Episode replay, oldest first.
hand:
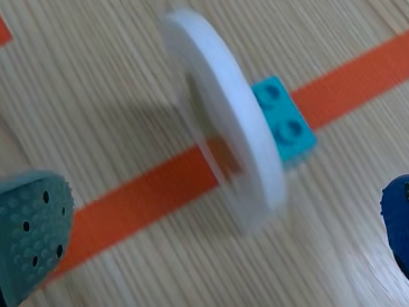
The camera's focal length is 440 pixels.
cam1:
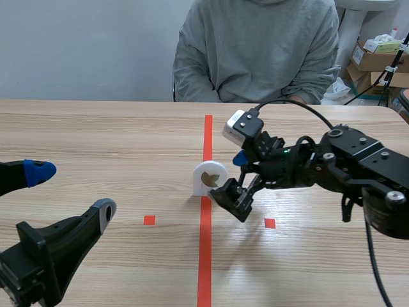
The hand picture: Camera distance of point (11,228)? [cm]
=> About 10 cm
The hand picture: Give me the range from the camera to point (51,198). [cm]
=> About 12 cm
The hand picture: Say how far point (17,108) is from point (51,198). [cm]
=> About 10 cm
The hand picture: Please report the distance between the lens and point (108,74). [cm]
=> About 20 cm
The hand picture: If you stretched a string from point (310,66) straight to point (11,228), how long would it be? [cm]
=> About 14 cm
